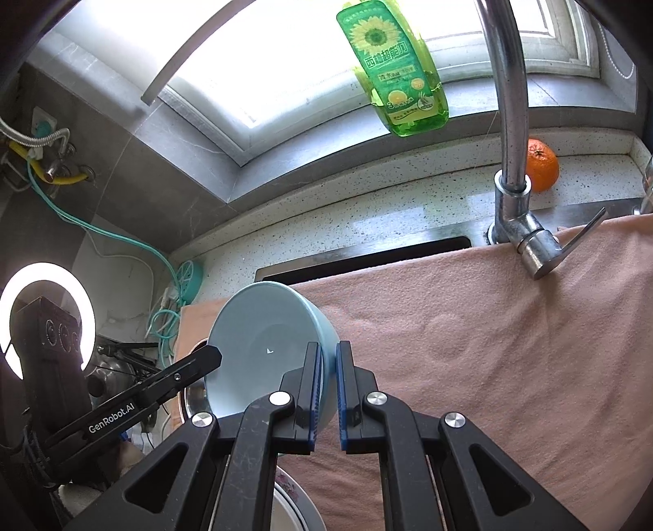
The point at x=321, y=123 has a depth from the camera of 15.2in.
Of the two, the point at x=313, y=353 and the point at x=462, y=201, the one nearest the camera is the point at x=313, y=353.
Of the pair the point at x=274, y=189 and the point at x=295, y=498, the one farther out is the point at x=274, y=189.
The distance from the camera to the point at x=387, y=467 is 2.0in.
